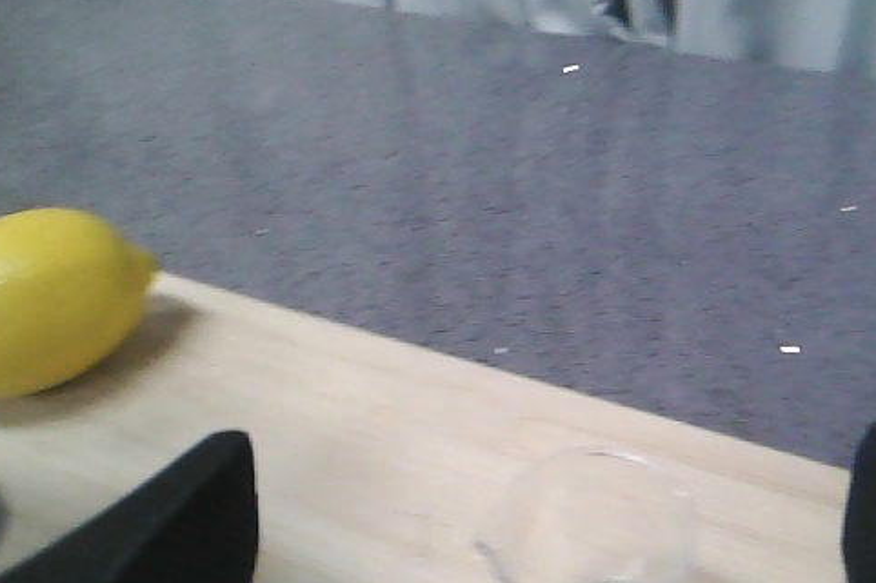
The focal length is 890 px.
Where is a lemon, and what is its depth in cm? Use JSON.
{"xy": [64, 280], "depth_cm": 31.8}
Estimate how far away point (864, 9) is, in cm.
56.4
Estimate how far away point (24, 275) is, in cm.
30.9
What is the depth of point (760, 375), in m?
0.356
